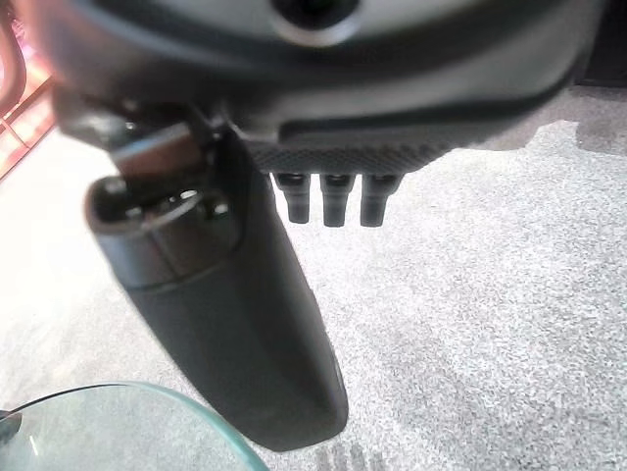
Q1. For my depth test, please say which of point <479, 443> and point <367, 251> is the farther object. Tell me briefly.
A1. Point <367, 251> is more distant.

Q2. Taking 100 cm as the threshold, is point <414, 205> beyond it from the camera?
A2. no

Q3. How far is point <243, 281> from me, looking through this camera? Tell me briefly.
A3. It's roughly 6.8 cm from the lens.

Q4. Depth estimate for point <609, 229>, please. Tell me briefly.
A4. Looks like 43.7 cm.

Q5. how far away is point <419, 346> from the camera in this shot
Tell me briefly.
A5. Roughly 46.0 cm from the viewpoint.

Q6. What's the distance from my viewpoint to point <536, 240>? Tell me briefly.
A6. 47.2 cm or so.

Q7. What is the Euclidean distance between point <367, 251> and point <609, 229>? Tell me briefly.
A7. The distance is about 36.7 cm.

